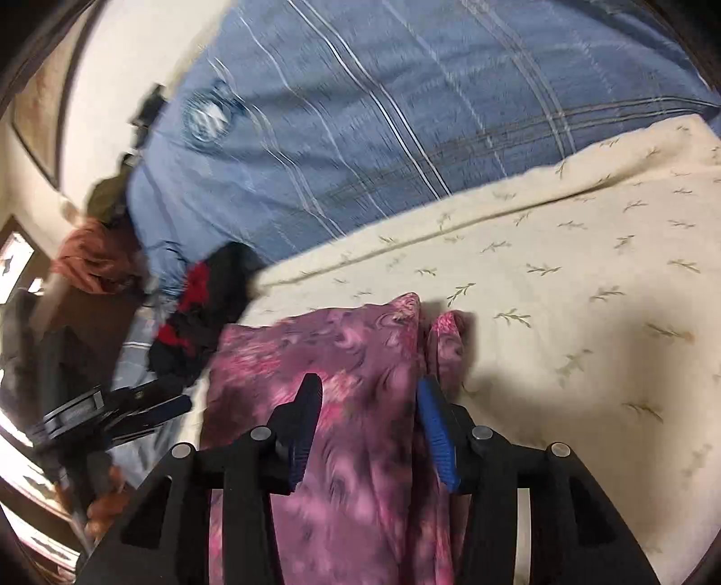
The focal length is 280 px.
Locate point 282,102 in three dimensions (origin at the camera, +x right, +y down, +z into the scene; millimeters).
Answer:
(-99, -244, 255)

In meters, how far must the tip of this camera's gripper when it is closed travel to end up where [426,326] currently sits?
0.073

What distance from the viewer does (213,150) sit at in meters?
0.323

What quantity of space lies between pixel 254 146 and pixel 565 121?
14.36 inches

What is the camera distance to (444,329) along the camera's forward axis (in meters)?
0.168

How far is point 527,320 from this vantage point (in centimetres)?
14.4

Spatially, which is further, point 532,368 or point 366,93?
point 366,93

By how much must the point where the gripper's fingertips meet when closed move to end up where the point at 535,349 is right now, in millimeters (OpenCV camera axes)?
(93, -13, 3)

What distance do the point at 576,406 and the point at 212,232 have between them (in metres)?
0.519

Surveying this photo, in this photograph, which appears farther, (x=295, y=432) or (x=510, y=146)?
(x=510, y=146)

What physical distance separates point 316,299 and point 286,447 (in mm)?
231

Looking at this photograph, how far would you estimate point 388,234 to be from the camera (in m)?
0.288

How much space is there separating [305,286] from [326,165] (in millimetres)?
148

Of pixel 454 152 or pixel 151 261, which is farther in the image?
pixel 151 261

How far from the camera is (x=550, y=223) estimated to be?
0.172 m

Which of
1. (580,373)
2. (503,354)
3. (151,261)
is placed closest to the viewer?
(580,373)

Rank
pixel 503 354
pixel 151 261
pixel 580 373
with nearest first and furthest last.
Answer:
1. pixel 580 373
2. pixel 503 354
3. pixel 151 261

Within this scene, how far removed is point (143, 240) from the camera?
522 millimetres

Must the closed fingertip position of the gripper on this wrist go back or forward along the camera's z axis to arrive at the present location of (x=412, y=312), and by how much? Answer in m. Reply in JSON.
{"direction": "forward", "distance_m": 0.054}

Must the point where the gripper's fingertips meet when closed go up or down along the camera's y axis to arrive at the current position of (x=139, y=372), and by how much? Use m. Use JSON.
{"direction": "down", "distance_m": 0.113}

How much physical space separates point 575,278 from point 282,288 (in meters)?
0.340

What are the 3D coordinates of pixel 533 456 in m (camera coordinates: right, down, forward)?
(0.051, 0.045, 0.063)

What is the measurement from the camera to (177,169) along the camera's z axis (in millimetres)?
367

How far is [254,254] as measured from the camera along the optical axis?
0.414m

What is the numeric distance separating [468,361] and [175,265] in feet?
2.003

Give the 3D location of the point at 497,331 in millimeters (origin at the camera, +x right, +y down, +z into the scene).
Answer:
(79, 15, 153)

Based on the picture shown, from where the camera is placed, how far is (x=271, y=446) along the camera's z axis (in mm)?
74
